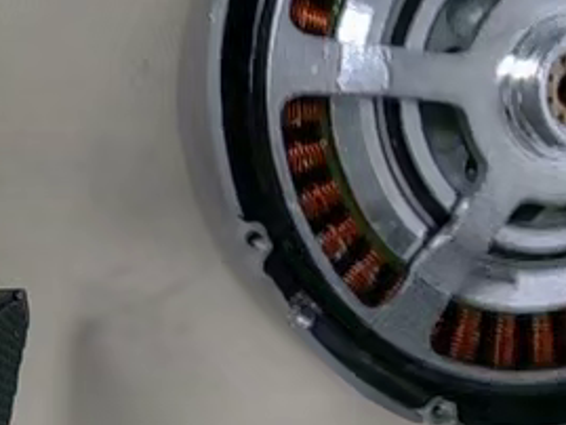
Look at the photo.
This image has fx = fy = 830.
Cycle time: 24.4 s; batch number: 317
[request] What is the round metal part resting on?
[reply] It appears to be resting on a plain, pale surface.
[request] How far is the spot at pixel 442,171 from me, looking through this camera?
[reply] 11 centimetres
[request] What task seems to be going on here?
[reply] Possibly handling or assembling a motor
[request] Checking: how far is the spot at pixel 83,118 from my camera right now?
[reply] 12 centimetres
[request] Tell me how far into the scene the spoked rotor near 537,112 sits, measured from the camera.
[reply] 11 centimetres
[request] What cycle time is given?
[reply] The cycle time given is 24.4 s.
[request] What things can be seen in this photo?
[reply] A round metal motor part with copper windings, a pale surface, and a dark object at the lower left edge.
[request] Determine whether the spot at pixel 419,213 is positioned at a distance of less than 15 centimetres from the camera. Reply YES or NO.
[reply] YES
